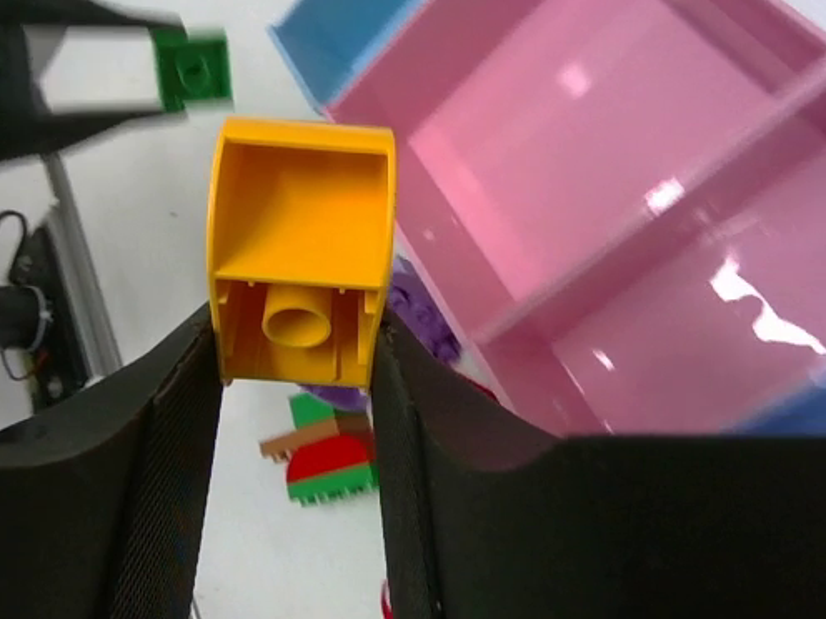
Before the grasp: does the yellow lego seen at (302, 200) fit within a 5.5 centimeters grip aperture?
yes
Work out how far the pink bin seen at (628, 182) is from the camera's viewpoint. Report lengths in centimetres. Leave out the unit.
30.8
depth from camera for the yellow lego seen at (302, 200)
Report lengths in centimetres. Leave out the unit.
12.5
